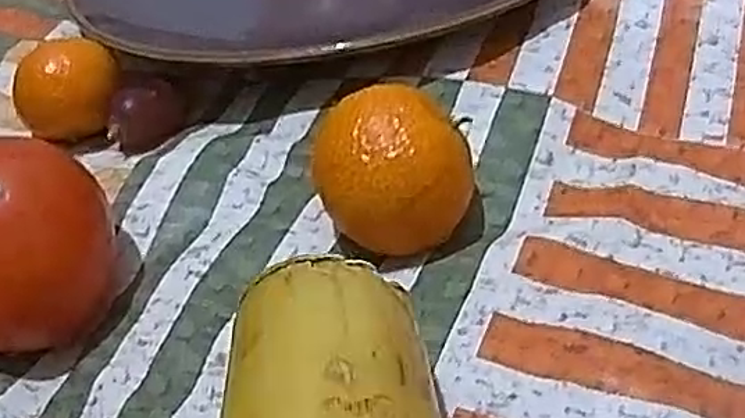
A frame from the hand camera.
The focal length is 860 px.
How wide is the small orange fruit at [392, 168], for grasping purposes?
Roughly 33 millimetres
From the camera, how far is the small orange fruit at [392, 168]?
Roughly 175 millimetres
